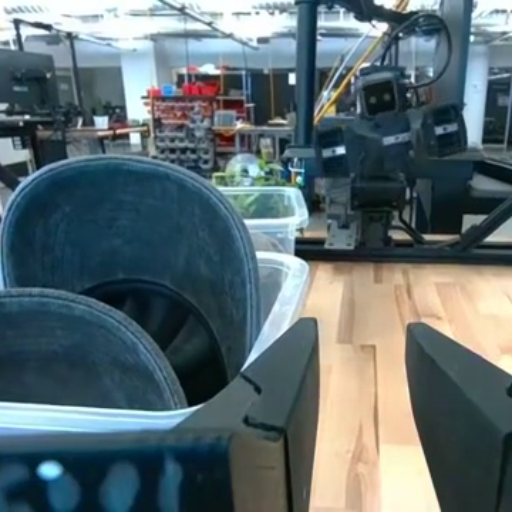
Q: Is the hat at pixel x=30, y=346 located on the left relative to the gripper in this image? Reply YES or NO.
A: YES
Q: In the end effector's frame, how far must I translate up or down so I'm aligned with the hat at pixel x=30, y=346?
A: down: 0.041 metres
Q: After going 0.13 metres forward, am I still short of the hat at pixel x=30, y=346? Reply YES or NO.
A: NO
